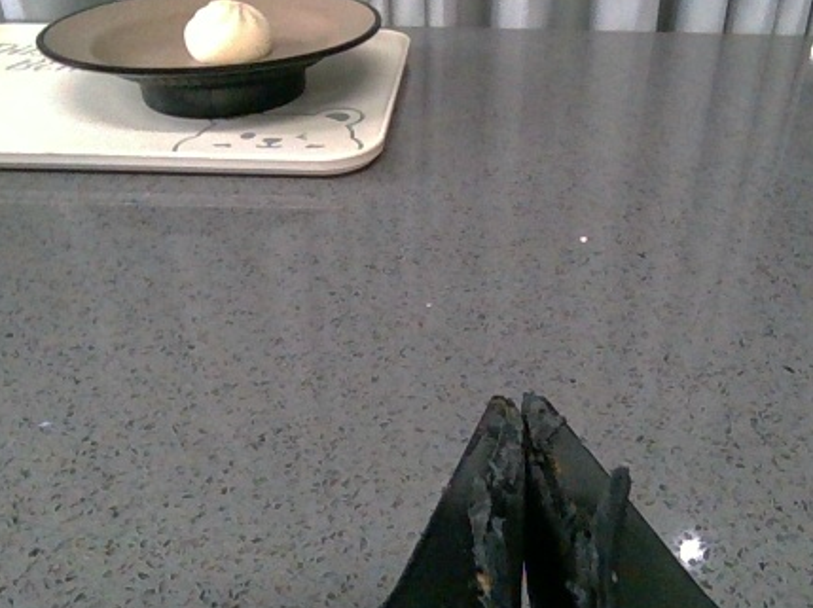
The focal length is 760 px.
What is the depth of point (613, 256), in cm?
35.3
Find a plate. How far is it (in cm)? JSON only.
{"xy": [131, 38], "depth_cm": 53.4}
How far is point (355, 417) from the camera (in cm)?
25.7
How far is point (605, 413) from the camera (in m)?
0.260
